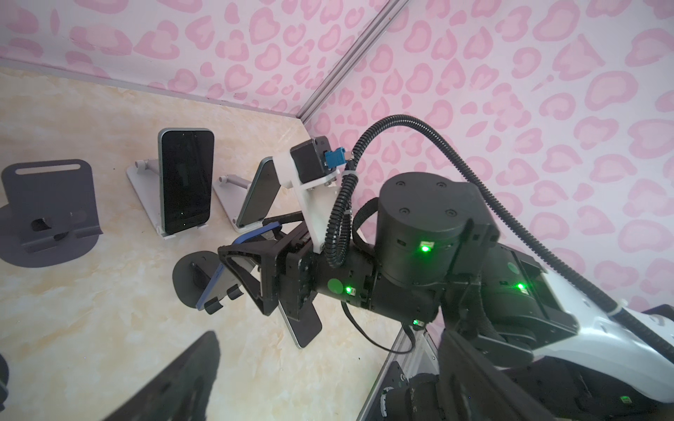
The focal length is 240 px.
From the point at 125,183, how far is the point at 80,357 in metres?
0.217

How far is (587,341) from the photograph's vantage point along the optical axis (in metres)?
0.169

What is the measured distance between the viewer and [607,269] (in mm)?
519

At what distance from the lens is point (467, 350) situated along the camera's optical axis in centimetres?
8.1

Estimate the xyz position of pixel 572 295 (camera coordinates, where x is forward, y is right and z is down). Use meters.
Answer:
(0.185, 0.191, 0.063)

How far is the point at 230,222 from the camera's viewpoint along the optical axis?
44.9 cm

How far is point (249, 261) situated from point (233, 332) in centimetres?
20.0

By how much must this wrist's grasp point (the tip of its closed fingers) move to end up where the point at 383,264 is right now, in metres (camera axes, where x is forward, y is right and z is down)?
(0.075, 0.039, -0.013)

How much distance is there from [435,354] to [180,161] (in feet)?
2.627

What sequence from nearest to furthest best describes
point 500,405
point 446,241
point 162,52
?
point 500,405 < point 446,241 < point 162,52

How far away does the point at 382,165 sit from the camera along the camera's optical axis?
0.755 metres

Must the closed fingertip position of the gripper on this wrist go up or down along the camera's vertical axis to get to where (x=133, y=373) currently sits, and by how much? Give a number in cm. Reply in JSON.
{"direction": "down", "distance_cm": 12.7}

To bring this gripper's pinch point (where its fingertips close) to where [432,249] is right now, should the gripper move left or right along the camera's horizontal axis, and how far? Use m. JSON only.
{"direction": "right", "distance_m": 0.062}

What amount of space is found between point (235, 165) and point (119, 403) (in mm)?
395

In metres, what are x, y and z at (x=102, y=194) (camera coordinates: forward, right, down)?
(0.330, -0.318, -0.020)

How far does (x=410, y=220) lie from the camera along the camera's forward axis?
0.460ft

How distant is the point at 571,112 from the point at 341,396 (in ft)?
2.353

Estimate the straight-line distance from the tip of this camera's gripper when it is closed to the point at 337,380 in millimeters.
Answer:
442

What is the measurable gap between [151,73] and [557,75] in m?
0.834

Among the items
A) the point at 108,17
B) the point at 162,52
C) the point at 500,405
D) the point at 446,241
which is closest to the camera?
the point at 500,405

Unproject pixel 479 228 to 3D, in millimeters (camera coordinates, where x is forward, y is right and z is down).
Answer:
(139, 89, 11)

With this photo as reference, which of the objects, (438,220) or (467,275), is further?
(467,275)

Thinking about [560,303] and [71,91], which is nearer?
[560,303]

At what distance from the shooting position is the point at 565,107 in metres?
0.499

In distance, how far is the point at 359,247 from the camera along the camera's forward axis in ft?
0.680

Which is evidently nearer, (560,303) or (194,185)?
(560,303)

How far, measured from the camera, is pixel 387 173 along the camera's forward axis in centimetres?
75.1
